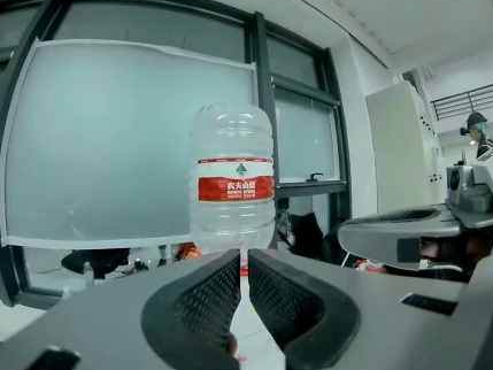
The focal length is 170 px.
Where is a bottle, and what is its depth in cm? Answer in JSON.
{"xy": [232, 184], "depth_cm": 37.9}
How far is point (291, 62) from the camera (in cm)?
142.9
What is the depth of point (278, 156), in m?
1.173
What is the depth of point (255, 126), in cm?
42.0
